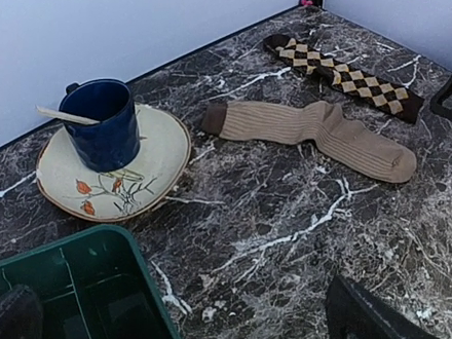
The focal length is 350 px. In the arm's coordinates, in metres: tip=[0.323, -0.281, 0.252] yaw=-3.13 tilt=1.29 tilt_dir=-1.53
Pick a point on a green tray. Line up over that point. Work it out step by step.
Green tray: pixel (89, 277)
Spot straight below the gripper: below the image
Gap right in the image ≈ -0.113 m
Gap up in the image ≈ 0.110 m
Image right, in the arm's axes = (cos(yaw), sin(yaw)) = (cos(-3.13), sin(-3.13)) = (-1.000, -0.012)
Image up, in the arm's axes = (-sin(yaw), cos(yaw)) = (0.012, -1.000)
Move = gap right * image right + gap up * image up = -0.113 * (-1.000, -0.012) + 0.110 * (0.012, -1.000) = (0.114, -0.109) m
Goal = tip + move = (0.323, -0.281) + (0.114, -0.109) = (0.437, -0.390) m
Distance to move = sqrt(0.114^2 + (-0.109)^2) = 0.158 m
Lined up before the move (within 0.02 m)? 0.158 >= 0.02, so no
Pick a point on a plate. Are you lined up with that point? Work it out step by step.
Plate: pixel (115, 195)
Spot straight below the gripper: below the image
Gap right in the image ≈ -0.097 m
Gap up in the image ≈ 0.220 m
Image right, in the arm's axes = (cos(yaw), sin(yaw)) = (cos(-3.13), sin(-3.13)) = (-1.000, -0.012)
Image up, in the arm's axes = (-sin(yaw), cos(yaw)) = (0.012, -1.000)
Move = gap right * image right + gap up * image up = -0.097 * (-1.000, -0.012) + 0.220 * (0.012, -1.000) = (0.100, -0.219) m
Goal = tip + move = (0.323, -0.281) + (0.100, -0.219) = (0.423, -0.500) m
Distance to move = sqrt(0.100^2 + (-0.219)^2) = 0.241 m
Lined up (within 0.02 m)? 0.241 >= 0.02, so no
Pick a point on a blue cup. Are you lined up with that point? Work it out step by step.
Blue cup: pixel (106, 144)
Spot straight below the gripper: below the image
Gap right in the image ≈ -0.099 m
Gap up in the image ≈ 0.251 m
Image right, in the arm's axes = (cos(yaw), sin(yaw)) = (cos(-3.13), sin(-3.13)) = (-1.000, -0.012)
Image up, in the arm's axes = (-sin(yaw), cos(yaw)) = (0.012, -1.000)
Move = gap right * image right + gap up * image up = -0.099 * (-1.000, -0.012) + 0.251 * (0.012, -1.000) = (0.102, -0.250) m
Goal = tip + move = (0.323, -0.281) + (0.102, -0.250) = (0.425, -0.531) m
Distance to move = sqrt(0.102^2 + (-0.250)^2) = 0.270 m
Lined up (within 0.02 m)? 0.270 >= 0.02, so no
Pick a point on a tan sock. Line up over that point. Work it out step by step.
Tan sock: pixel (345, 141)
Spot straight below the gripper: below the image
Gap right in the image ≈ 0.205 m
Gap up in the image ≈ 0.283 m
Image right, in the arm's axes = (cos(yaw), sin(yaw)) = (cos(-3.13), sin(-3.13)) = (-1.000, -0.012)
Image up, in the arm's axes = (-sin(yaw), cos(yaw)) = (0.012, -1.000)
Move = gap right * image right + gap up * image up = 0.205 * (-1.000, -0.012) + 0.283 * (0.012, -1.000) = (-0.202, -0.285) m
Goal = tip + move = (0.323, -0.281) + (-0.202, -0.285) = (0.121, -0.566) m
Distance to move = sqrt((-0.202)^2 + (-0.285)^2) = 0.349 m
Lined up before the move (within 0.02 m)? 0.349 >= 0.02, so no
